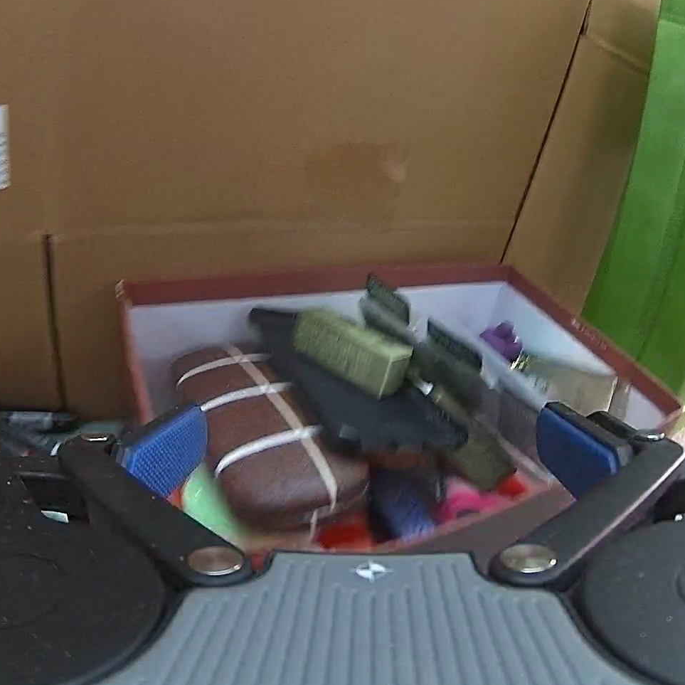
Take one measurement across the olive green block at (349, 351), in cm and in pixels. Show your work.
Actual span ≈ 2.8 cm
Edge pixels: (338, 375), (362, 324)
Span in pixels = sqrt((362 - 338)^2 + (375 - 324)^2) = 56 px
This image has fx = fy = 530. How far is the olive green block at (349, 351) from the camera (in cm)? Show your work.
Distance = focal length * actual span / span in pixels = 530 * 2.8 / 56 = 26.5 cm
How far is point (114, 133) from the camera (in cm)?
21.6
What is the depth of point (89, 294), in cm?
25.1
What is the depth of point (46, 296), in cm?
23.8
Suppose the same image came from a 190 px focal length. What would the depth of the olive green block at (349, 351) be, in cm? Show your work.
Distance = focal length * actual span / span in pixels = 190 * 2.8 / 56 = 9.5 cm
